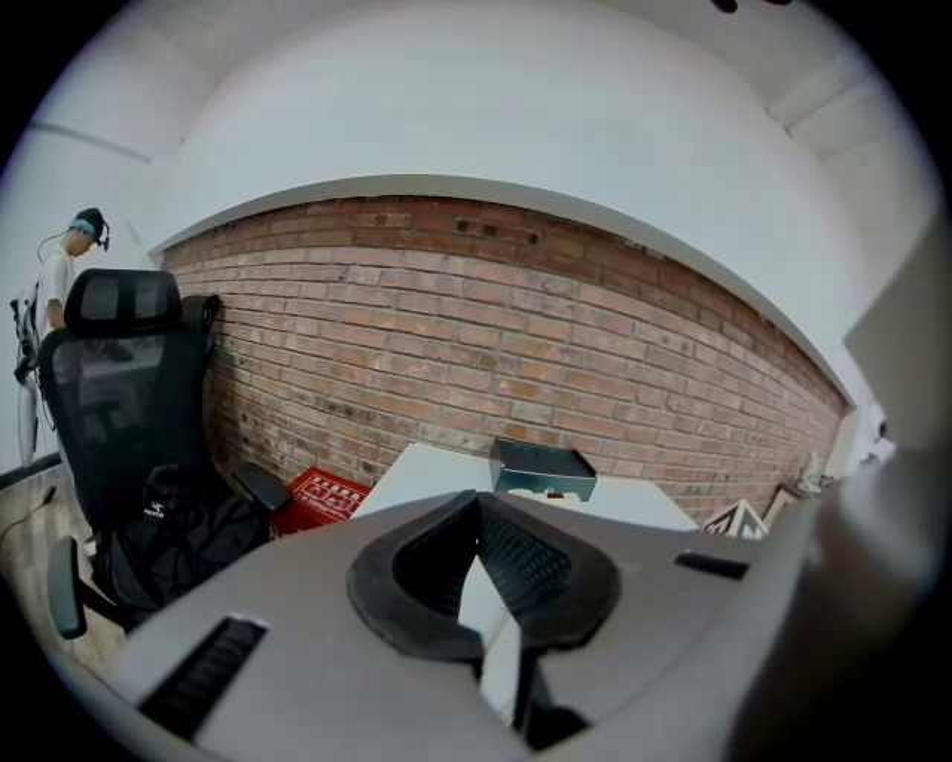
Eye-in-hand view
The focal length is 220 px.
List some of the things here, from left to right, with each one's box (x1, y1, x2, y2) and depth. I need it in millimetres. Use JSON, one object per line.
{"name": "red box", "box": [271, 467, 369, 537], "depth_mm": 559}
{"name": "dark metal box", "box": [489, 439, 596, 500], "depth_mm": 492}

